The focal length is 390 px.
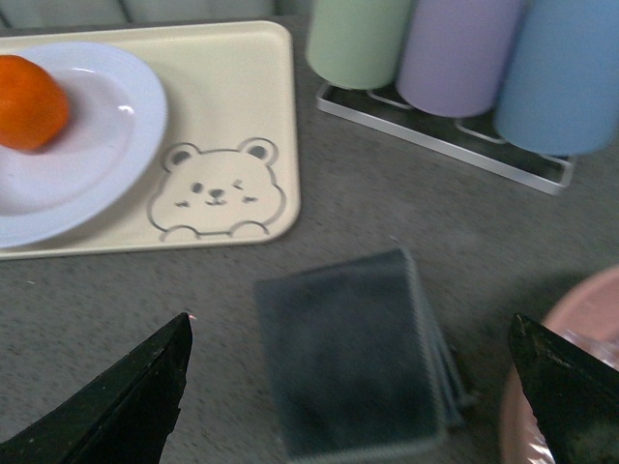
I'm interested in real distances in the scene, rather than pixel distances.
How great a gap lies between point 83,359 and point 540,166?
0.387m

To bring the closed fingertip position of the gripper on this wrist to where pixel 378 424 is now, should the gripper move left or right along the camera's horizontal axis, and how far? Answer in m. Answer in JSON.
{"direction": "right", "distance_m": 0.034}

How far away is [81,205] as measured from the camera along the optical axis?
1.001 feet

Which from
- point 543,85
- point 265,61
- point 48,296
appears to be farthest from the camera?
point 265,61

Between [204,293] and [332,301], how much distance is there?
96 mm

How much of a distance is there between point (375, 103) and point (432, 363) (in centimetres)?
23.6

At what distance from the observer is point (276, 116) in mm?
368

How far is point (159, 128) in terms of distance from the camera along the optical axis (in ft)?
1.077

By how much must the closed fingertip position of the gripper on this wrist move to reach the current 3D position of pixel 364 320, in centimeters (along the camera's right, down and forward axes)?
(2.9, 3.5, 16.4)

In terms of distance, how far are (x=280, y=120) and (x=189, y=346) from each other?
299 millimetres

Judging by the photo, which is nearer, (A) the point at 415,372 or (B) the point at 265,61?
(A) the point at 415,372

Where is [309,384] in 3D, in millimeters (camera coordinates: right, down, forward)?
(-1, 96, 250)

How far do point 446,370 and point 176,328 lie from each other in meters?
0.209

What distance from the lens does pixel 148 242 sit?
0.308 m

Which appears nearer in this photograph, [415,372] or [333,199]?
[415,372]

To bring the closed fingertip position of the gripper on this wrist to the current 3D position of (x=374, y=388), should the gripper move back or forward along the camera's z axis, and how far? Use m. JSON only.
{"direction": "forward", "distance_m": 0.145}

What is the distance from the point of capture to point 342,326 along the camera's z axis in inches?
10.36

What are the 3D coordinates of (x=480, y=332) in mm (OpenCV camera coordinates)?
(119, 67, 268)

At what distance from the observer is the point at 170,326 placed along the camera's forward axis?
92mm

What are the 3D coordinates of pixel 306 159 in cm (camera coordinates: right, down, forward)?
(-0.4, -7.0, 34.6)

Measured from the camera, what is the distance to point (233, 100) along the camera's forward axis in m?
0.380

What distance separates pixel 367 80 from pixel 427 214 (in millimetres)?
116

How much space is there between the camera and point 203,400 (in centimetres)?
25.4

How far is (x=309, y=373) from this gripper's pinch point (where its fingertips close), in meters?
0.167

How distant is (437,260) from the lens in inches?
11.63

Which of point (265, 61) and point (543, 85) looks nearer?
point (543, 85)

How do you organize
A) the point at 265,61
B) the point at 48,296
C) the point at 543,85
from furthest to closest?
the point at 265,61, the point at 48,296, the point at 543,85
